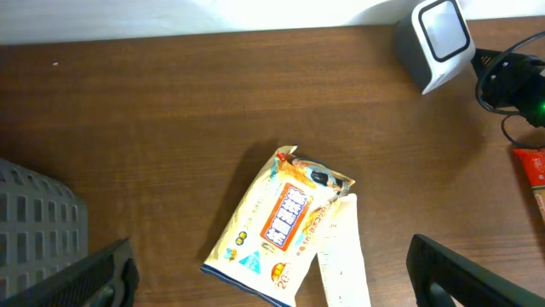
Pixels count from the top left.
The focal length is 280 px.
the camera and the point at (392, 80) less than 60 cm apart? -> Yes.
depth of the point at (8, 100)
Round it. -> Approximately 44 cm.
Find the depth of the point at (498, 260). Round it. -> About 41 cm.
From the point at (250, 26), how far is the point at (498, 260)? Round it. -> Looks like 54 cm.
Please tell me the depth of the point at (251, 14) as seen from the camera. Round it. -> 45 cm, roughly.
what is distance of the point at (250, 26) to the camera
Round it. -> Estimated at 47 cm.
